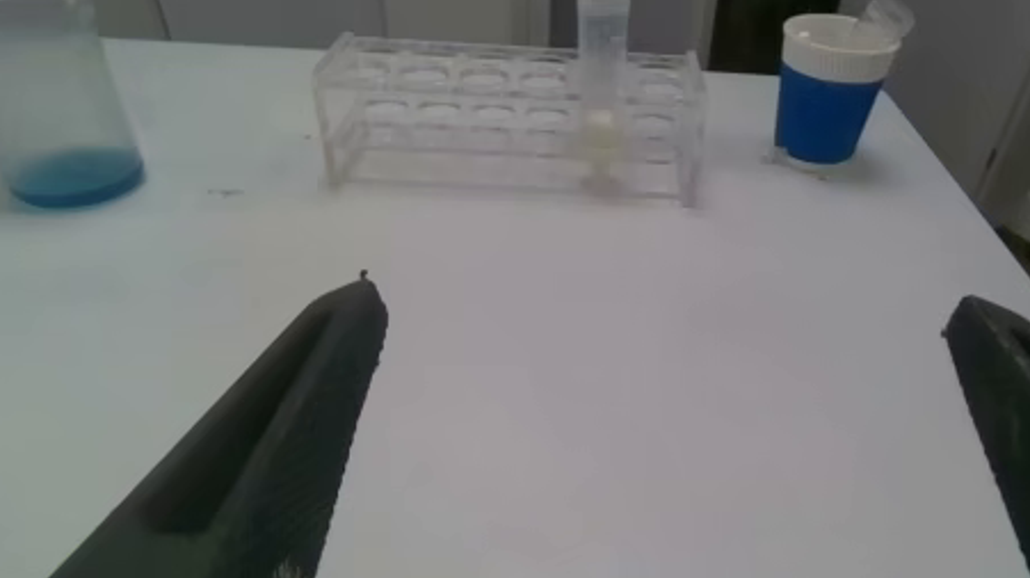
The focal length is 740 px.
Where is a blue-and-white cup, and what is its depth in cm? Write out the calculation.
Pixel: (841, 49)
Edge pixels: (831, 162), (844, 17)
Size in the image = sqrt((844 - 831)**2 + (162 - 17)**2) = 146 px
True size ~ 10.0 cm
Depth = focal length * true size / size in the image = 740 * 10.0 / 146 = 50.7 cm
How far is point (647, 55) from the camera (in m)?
0.505
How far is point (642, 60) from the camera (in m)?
0.501
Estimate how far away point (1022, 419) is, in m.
0.098
